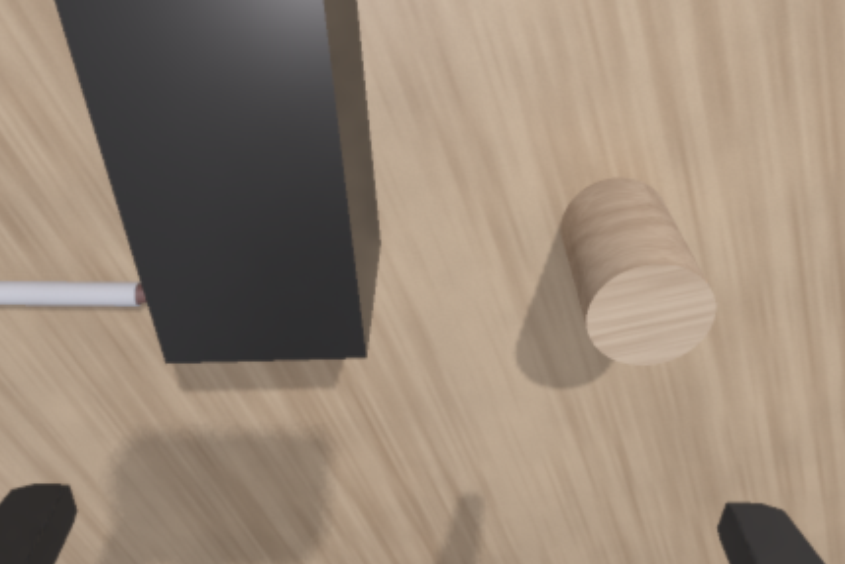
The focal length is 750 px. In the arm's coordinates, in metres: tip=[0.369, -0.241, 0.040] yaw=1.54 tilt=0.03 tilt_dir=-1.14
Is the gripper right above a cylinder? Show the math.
Cylinder: at (635, 274)
Going straight down, the gripper lands at: (417, 155)
Error right in the picture ≈ 0.054 m
Error up in the picture ≈ -0.007 m
Picture right, in the arm's axes = (cos(yaw), sin(yaw)) = (cos(1.54), sin(1.54)) = (0.031, 1.000)
Picture up, in the arm's axes = (-sin(yaw), cos(yaw)) = (-1.000, 0.031)
Move = error right × picture right + error up × picture up = 0.054 × (0.031, 1.000) + (-0.007) × (-1.000, 0.031) = (0.009, 0.054) m
Target = tip + move = (0.369, -0.241) + (0.009, 0.054) = (0.378, -0.187) m
Length of the move = √(0.009² + 0.054²) = 0.055 m
Lined up (within 0.02 m)? 0.055 ≥ 0.02, so no
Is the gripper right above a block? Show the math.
Block: at (232, 126)
Going straight down, the gripper lands at: (417, 155)
Error right in the picture ≈ -0.038 m
Error up in the picture ≈ 0.031 m
Picture right, in the arm's axes = (cos(yaw), sin(yaw)) = (cos(1.54), sin(1.54)) = (0.031, 1.000)
Picture up, in the arm's axes = (-sin(yaw), cos(yaw)) = (-1.000, 0.031)
Move = error right × picture right + error up × picture up = -0.038 × (0.031, 1.000) + 0.031 × (-1.000, 0.031) = (-0.032, -0.037) m
Target = tip + move = (0.369, -0.241) + (-0.032, -0.037) = (0.337, -0.278) m
Length of the move = √((-0.032)² + (-0.037)²) = 0.049 m
Lined up (within 0.02 m)? 0.049 ≥ 0.02, so no
